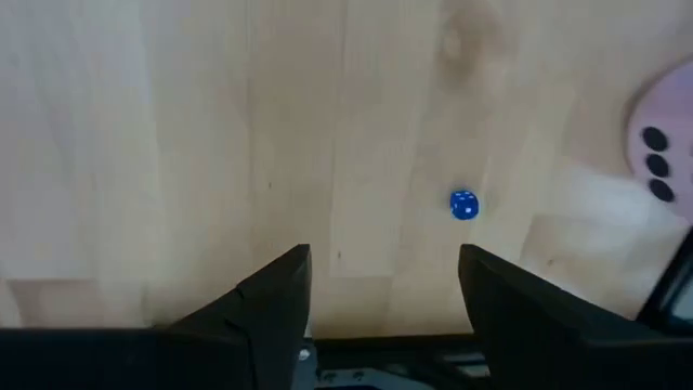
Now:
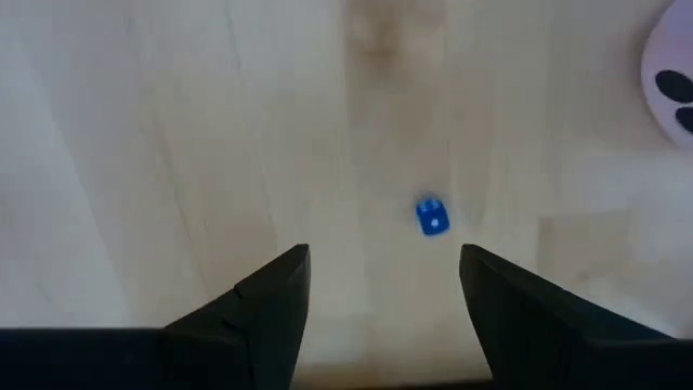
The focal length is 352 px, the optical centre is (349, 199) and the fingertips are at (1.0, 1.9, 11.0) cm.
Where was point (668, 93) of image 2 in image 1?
[648, 143]
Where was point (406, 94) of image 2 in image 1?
[471, 104]
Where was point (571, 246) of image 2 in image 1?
[549, 238]
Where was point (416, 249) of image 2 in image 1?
[444, 228]
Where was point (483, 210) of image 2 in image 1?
[497, 203]
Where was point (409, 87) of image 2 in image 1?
[475, 99]
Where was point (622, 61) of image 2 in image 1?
[621, 111]
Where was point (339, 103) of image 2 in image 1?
[418, 101]
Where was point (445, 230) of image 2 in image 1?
[474, 216]
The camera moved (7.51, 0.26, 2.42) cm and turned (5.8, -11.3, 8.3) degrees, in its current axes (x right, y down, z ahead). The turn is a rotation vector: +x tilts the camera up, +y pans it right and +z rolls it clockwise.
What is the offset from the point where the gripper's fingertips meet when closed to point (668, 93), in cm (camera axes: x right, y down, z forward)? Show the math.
In image 1: (648, 143)
Lens distortion: small
Without the rotation = (648, 143) rotated by (-5.8, 11.3, -8.3) degrees = (773, 114)
Shift in x = 773 - 668 = 105 px
Pixels from centre = 773 - 349 = 424 px
Depth = (focal length × move right - pixels from centre × move ahead) / shift = (352 × 7.51 - 424 × 2.42) / 105 = (2643.52 - 1026.08) / 105 = 1617.44 / 105 = 15.4 cm
Right of the camera ≈ 14.2 cm
Down from the camera ≈ -4.7 cm
From the fingertips = (right, down, depth) - fingertips = (14.2, -4.7, 15.4) - (1.0, 1.9, 11.0) = (13.2, -6.6, 4.4) cm
If I closed now, would that point be between the fingertips? no
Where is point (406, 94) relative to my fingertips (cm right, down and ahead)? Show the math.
In image 1: (471, 104)
Lens distortion: small
Without the rotation = (471, 104) rotated by (-5.8, 11.3, -8.3) degrees = (537, 112)
Shift in x = 537 - 406 = 131 px
Pixels from centre = 537 - 349 = 188 px
Depth = (focal length × move right - pixels from centre × move ahead) / shift = (352 × 7.51 - 188 × 2.42) / 131 = (2643.52 - 454.96) / 131 = 2188.56 / 131 = 16.7 cm
Right of the camera = (x - centre x) × depth / focal length = (406 - 349) × 16.7 / 352 = 2.7 cm
Down from the camera = (y - centre y) × depth / focal length = (94 - 199) × 16.7 / 352 = -5.0 cm
From the fingertips = (right, down, depth) - fingertips = (2.7, -5.0, 16.7) - (1.0, 1.9, 11.0) = (1.7, -6.9, 5.7) cm
If I closed now, would that point be between the fingertips? no
